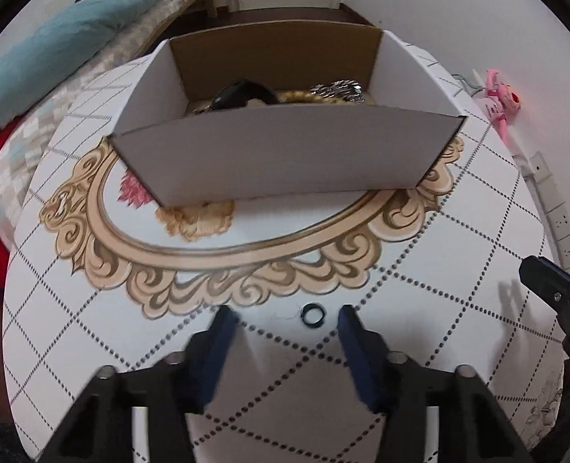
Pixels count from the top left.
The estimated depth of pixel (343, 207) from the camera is 148 mm.
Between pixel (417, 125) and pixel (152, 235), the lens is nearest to pixel (417, 125).
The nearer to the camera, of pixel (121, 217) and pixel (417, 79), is pixel (417, 79).
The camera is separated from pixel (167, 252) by 137 mm.
